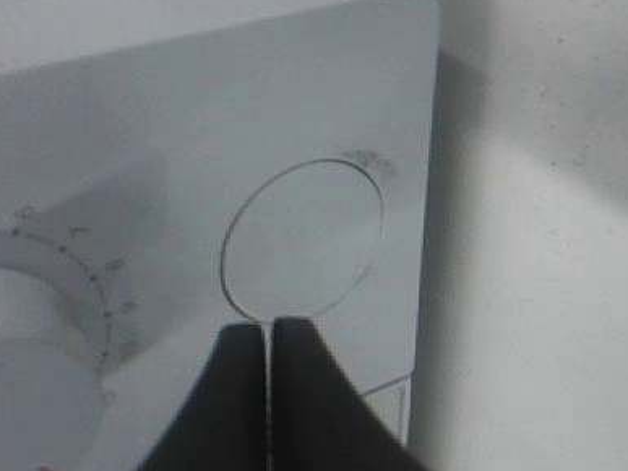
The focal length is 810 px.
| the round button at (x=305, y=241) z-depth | 15.1 cm |
